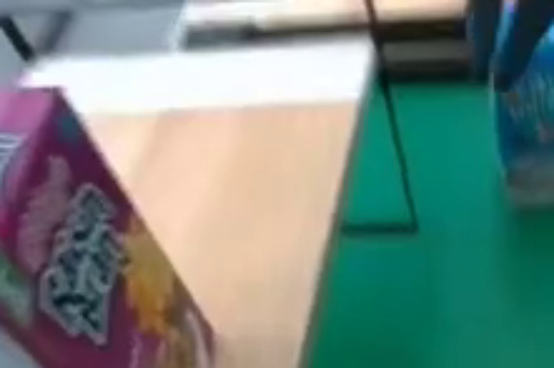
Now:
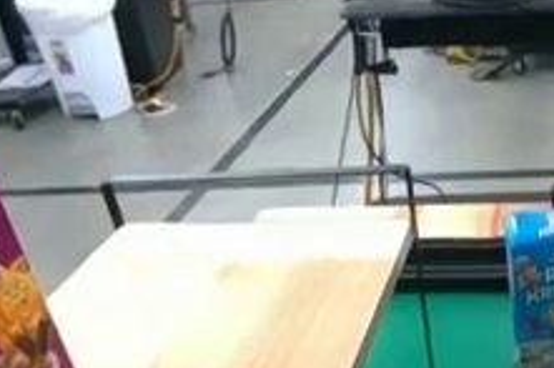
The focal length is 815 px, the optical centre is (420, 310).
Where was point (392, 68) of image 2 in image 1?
out of view
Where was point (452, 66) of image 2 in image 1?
out of view
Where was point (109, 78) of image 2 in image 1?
out of view
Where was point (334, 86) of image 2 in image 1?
out of view
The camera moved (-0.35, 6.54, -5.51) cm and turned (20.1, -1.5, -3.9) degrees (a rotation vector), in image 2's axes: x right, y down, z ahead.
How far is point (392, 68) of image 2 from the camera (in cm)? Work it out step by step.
Same point in image 1: out of view, so can't triangulate
Depth by eye ≈ 113.4 cm
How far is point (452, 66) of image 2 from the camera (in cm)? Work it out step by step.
Same point in image 1: out of view, so can't triangulate
Depth by eye ≈ 396.8 cm
